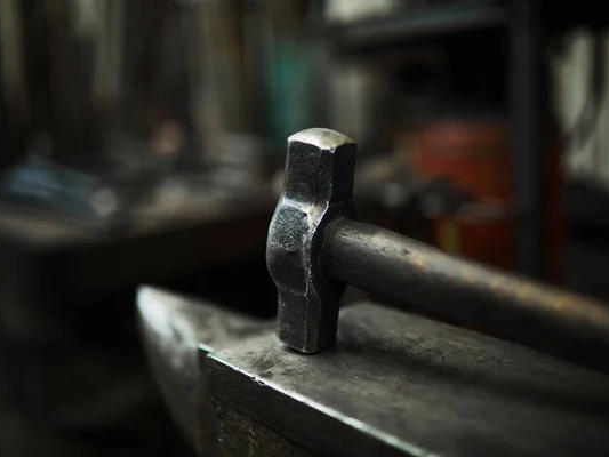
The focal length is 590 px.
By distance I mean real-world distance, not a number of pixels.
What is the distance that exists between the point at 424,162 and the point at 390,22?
1.44ft

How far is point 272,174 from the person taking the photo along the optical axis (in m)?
2.01

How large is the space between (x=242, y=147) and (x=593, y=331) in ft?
7.07

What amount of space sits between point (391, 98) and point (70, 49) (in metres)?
1.42

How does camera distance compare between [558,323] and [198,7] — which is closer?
[558,323]

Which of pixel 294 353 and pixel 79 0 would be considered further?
pixel 79 0

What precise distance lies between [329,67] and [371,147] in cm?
47

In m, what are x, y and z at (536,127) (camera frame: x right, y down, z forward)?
(0.51, -0.22, 1.29)

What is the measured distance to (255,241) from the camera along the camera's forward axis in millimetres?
1485

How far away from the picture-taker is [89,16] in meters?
2.62

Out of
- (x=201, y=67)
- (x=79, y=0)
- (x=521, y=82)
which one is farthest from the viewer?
(x=201, y=67)

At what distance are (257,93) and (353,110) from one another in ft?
3.73

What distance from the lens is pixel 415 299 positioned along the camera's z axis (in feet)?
1.26

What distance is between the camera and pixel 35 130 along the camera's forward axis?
1.84m

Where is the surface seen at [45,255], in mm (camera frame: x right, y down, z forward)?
(-505, 52, 1134)

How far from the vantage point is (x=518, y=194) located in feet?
4.37

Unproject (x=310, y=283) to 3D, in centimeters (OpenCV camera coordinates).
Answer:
(0, 4, 43)

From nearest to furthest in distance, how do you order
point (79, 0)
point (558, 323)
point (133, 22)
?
1. point (558, 323)
2. point (133, 22)
3. point (79, 0)

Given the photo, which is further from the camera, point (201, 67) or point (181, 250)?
point (201, 67)

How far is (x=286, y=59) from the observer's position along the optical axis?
3.60 m

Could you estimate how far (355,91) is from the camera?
153 inches

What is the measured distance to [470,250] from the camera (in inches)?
54.7

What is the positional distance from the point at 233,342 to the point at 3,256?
0.93 m
